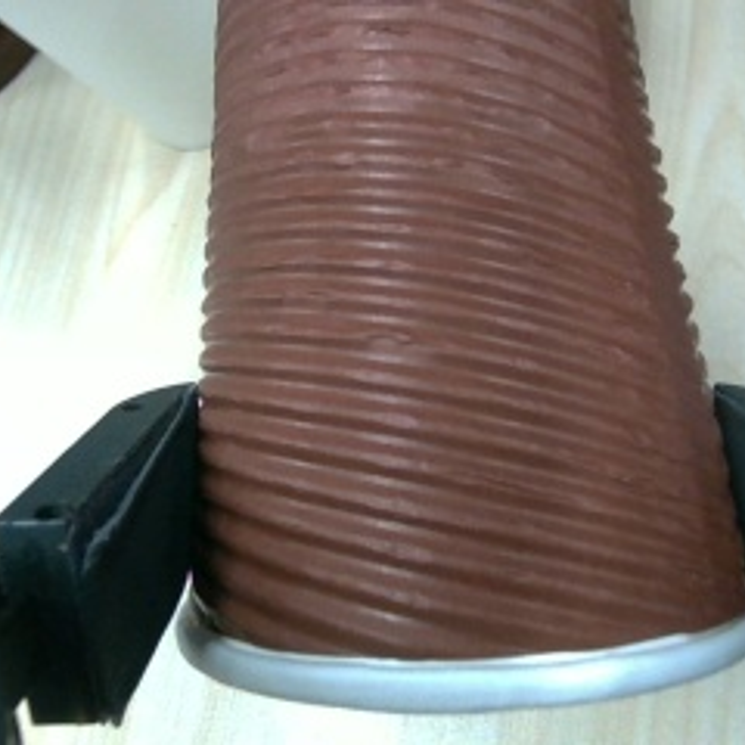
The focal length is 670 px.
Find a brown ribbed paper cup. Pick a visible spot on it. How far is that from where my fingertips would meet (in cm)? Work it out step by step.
Where the fingertips would meet: pixel (458, 411), depth: about 11.2 cm
Brown ribbed paper cup: pixel (473, 554), depth: about 6.4 cm
Ahead = object depth - fingertip depth = 6.4 - 11.2 = -4.8 cm
Right of the fingertips: about -0.3 cm
Down from the fingertips: about 1.1 cm
Total distance = sqrt(ahead^2 + right^2 + down^2) = sqrt((-4.8)^2 + (-0.3)^2 + 1.1^2) = 4.9 cm
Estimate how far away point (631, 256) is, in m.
0.07
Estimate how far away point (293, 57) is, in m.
0.08
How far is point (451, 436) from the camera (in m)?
0.07
